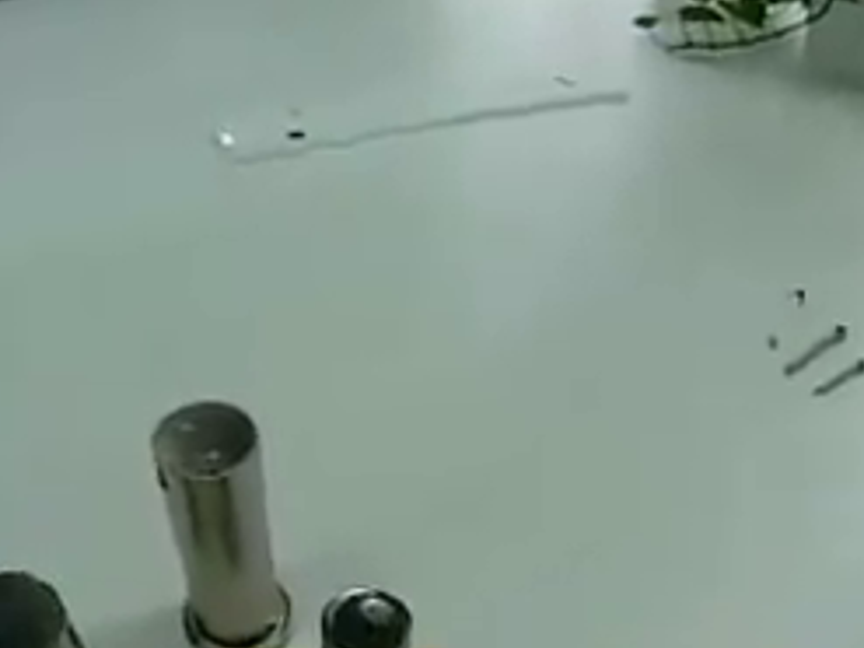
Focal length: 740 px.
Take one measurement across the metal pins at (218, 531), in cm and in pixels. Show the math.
Physical span ≈ 1.8 cm
Edges: (177, 539), (267, 523)
Apparent span = √((267 − 177)² + (539 − 523)²) = 91 px
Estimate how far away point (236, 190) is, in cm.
34.6
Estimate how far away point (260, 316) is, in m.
0.267
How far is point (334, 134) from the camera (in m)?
0.398
